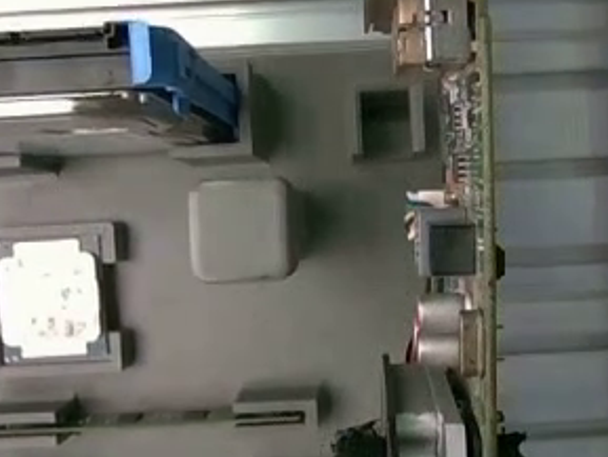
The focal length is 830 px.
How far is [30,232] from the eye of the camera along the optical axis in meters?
0.373

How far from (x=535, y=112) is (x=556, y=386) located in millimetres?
126

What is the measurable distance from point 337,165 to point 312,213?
2.5 centimetres

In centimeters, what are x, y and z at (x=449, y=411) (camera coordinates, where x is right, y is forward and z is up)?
(2.3, 12.8, -2.9)

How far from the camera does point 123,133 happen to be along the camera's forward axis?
0.293m

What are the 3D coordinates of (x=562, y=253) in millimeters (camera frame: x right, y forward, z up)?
(118, 369, -12)

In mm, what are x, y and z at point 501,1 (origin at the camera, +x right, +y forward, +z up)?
(90, 369, 103)

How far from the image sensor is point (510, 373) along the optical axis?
0.373 metres

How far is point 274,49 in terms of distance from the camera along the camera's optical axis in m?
0.379

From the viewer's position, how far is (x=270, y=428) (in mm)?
378

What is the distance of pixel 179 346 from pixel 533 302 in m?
0.162

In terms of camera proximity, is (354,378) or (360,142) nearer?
(360,142)

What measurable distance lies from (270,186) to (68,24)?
203 mm

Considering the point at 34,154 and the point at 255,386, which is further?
the point at 255,386

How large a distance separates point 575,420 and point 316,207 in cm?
15.3

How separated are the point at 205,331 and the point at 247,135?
0.317 ft

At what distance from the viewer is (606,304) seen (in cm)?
36.7

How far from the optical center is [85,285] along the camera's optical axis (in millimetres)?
368

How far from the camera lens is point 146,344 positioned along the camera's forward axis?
38.2 centimetres

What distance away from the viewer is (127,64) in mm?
227
